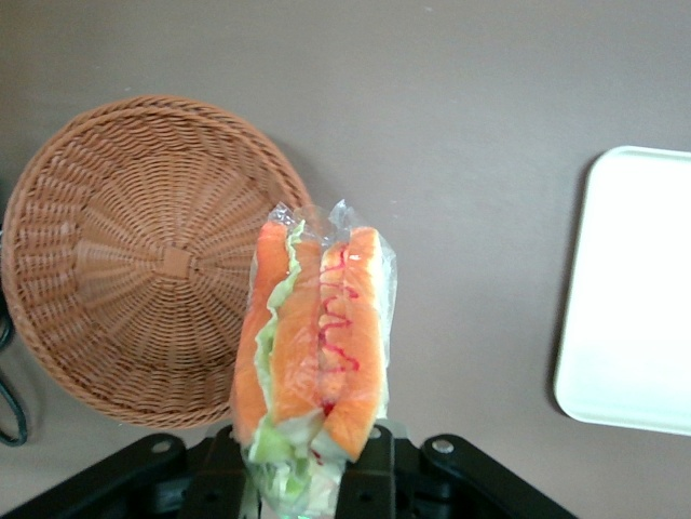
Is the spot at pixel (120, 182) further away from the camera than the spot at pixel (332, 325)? yes
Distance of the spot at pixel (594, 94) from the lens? 391 millimetres or so.
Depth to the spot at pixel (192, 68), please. Approximately 404 millimetres.
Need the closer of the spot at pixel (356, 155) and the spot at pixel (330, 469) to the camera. Looks like the spot at pixel (330, 469).
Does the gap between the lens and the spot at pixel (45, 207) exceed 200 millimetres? yes
